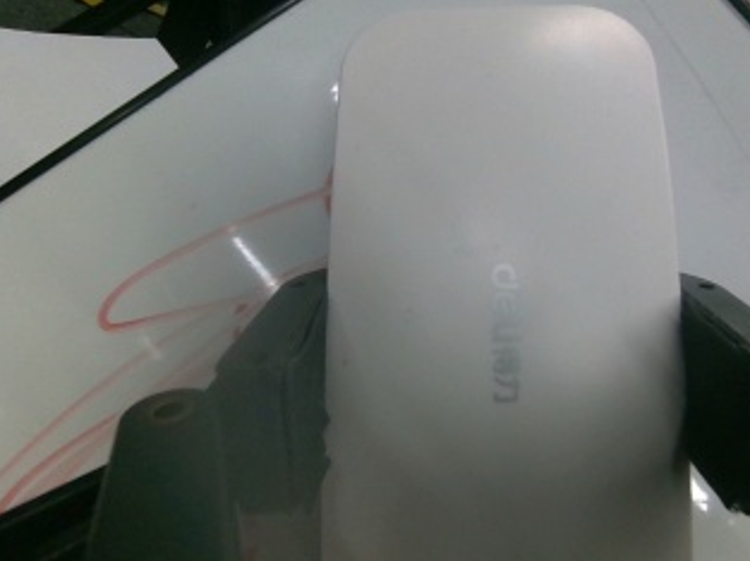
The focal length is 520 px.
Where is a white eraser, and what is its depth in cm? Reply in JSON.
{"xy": [506, 401], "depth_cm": 8.4}
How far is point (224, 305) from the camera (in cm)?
11.8
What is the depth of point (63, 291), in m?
0.117
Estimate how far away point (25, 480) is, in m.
0.112
